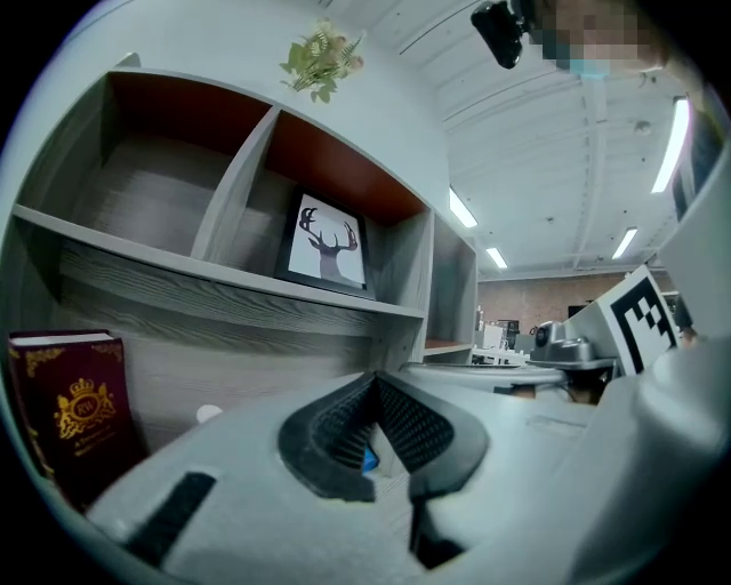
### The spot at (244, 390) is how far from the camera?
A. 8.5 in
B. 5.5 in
A

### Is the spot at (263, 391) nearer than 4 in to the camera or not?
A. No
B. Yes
A

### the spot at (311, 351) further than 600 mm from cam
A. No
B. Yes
A

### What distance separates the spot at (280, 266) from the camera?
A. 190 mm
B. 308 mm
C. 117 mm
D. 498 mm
A

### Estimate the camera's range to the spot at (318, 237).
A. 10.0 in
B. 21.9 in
A

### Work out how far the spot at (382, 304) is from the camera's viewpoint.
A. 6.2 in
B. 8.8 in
B

